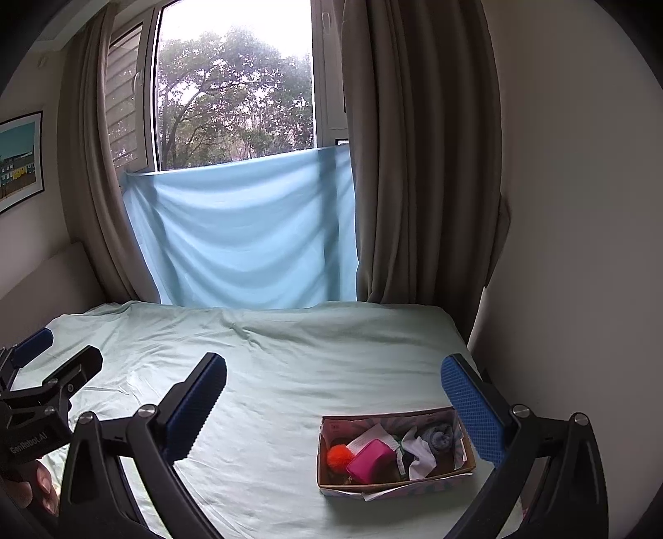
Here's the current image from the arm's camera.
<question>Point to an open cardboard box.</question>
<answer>(x=394, y=483)</answer>
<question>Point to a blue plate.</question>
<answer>not visible</answer>
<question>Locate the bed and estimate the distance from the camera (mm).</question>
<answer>(x=289, y=373), 737 millimetres</answer>
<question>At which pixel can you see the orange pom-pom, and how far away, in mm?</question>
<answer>(x=339, y=455), 441 millimetres</answer>
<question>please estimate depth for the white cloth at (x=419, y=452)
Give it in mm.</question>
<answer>416 millimetres</answer>
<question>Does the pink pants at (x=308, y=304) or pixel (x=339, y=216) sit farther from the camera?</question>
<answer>no pink pants in this image</answer>
